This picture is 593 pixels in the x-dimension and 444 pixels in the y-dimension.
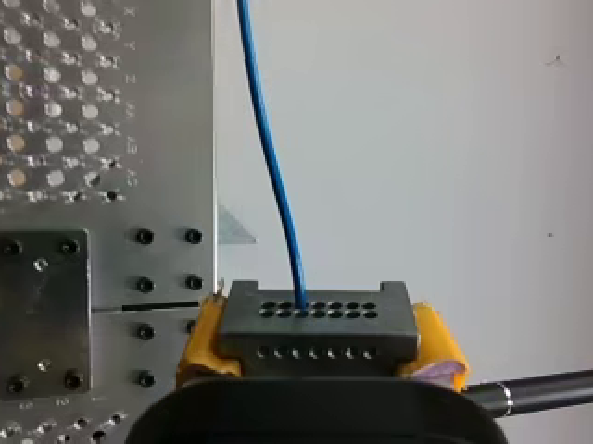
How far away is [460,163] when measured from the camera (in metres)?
1.032

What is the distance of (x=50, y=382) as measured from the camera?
330mm

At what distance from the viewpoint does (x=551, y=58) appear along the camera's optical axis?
1086mm

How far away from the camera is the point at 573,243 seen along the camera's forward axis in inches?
44.40

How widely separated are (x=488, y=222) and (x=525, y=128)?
0.650ft

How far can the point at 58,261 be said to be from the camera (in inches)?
12.92

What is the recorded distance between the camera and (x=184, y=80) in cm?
35.1

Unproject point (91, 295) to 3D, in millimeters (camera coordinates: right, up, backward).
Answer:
(-123, -44, -338)

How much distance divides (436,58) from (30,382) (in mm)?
881

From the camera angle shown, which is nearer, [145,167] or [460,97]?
[145,167]

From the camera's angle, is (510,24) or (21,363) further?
(510,24)

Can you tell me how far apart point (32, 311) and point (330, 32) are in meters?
0.748

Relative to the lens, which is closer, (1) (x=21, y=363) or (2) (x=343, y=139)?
(1) (x=21, y=363)

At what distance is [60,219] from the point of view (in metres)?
0.332

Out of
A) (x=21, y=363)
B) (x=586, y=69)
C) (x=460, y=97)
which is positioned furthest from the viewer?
(x=586, y=69)

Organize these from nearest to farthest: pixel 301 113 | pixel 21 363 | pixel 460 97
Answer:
1. pixel 21 363
2. pixel 301 113
3. pixel 460 97

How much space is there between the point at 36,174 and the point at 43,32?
81 mm

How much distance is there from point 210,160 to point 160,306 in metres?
0.098

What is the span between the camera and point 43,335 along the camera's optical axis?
0.328 meters

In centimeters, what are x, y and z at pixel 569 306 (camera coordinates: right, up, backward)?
(56.2, -17.3, -113.3)

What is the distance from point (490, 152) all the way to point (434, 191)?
0.140 metres

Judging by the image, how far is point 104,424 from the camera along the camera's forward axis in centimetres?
34.5

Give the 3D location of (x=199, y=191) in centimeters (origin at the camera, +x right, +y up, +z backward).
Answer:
(-6.2, 1.9, -35.6)
